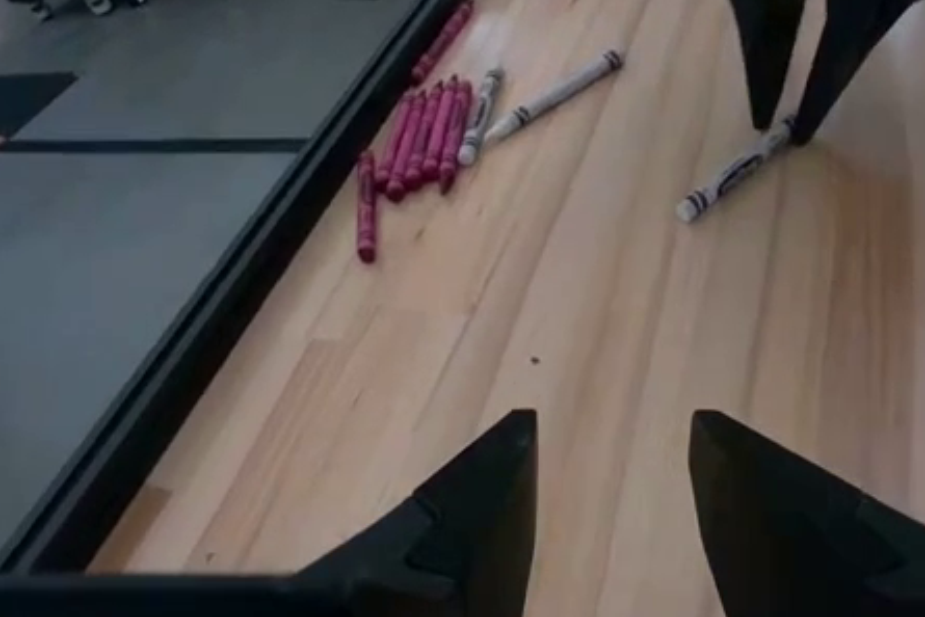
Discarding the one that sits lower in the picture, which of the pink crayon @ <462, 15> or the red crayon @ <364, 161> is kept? the pink crayon
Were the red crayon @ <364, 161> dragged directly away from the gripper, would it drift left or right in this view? left
